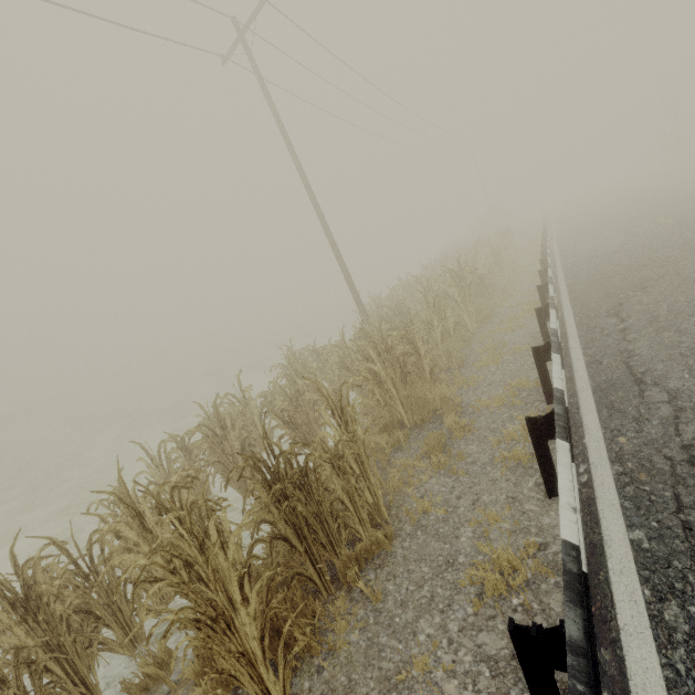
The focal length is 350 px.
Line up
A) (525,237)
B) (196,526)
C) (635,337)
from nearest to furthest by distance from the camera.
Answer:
(196,526) < (635,337) < (525,237)

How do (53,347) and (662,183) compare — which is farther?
(53,347)

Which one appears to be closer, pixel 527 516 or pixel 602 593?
pixel 602 593

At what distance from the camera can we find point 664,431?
363 cm

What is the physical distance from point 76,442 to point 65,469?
6435 mm

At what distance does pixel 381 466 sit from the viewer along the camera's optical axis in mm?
5289

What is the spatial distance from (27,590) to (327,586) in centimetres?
316

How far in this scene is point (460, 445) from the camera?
5.05 m

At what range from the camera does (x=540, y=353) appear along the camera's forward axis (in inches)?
195

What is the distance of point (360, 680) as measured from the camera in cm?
268

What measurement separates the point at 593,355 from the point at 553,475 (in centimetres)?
320

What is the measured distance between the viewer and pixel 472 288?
1240 cm

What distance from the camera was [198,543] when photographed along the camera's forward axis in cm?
266

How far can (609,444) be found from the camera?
3.78 metres

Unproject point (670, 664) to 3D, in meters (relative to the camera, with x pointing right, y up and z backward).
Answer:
(1.83, -1.79, -2.02)

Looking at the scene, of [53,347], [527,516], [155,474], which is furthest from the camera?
[53,347]

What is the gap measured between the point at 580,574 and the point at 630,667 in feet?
2.72

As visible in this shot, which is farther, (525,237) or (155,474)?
(525,237)

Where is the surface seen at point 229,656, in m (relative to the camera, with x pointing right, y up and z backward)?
(-0.79, -2.05, -2.35)

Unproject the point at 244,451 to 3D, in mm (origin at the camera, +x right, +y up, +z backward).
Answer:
(-1907, -1923, -6555)
